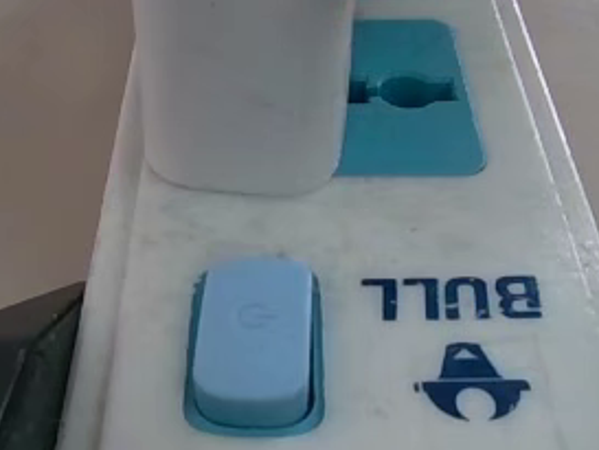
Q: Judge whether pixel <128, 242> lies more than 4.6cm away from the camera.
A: yes
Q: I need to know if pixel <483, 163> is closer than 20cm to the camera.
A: yes
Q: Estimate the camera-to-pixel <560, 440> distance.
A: approximately 7.9cm
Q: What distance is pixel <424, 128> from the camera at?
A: approximately 11.0cm
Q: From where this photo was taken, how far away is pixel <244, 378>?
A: approximately 7.8cm
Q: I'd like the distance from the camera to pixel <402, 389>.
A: approximately 8.3cm
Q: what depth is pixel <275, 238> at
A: approximately 9.7cm
